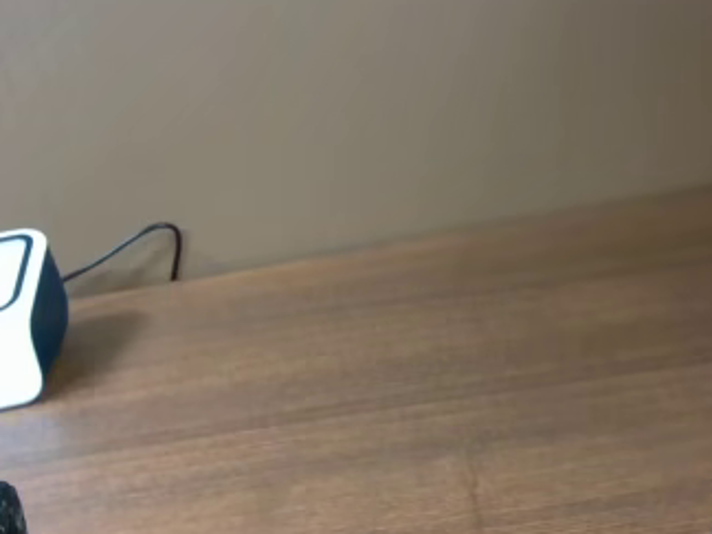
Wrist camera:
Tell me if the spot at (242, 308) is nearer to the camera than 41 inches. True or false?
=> True.
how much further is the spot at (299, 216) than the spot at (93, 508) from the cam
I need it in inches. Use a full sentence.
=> The spot at (299, 216) is farther from the camera than the spot at (93, 508) by 9.5 inches.
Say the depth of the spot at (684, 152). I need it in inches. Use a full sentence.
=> From where the picture was taken, the spot at (684, 152) is about 24.6 inches away.
